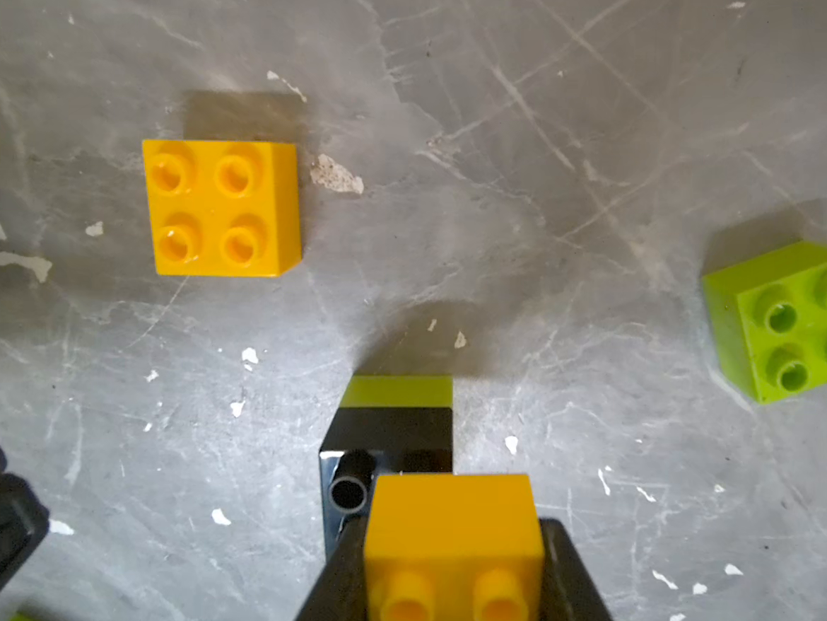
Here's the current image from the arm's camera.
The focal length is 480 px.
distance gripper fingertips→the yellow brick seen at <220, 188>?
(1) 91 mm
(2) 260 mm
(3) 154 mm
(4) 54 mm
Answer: 1
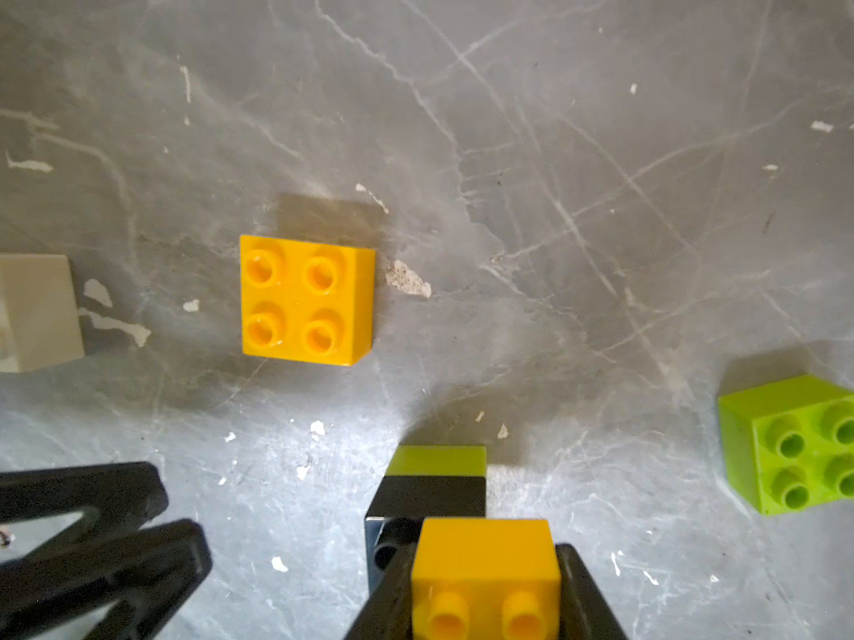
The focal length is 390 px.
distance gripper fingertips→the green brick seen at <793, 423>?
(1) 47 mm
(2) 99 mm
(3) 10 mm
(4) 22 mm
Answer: 2
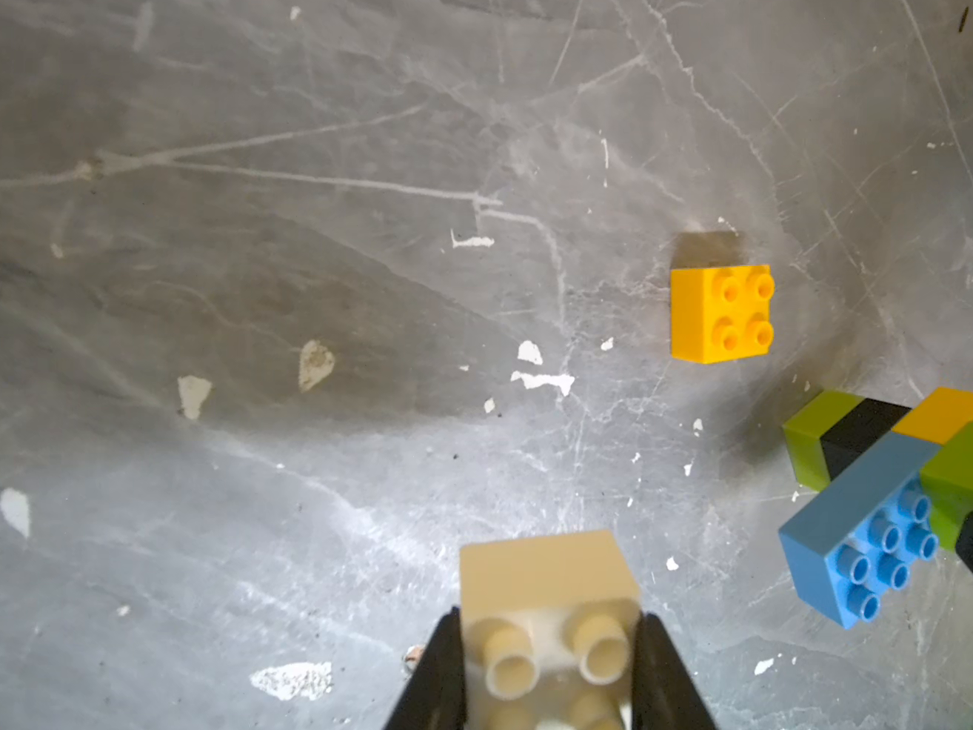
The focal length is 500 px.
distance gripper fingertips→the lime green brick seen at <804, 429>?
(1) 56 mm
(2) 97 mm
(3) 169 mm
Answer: 3
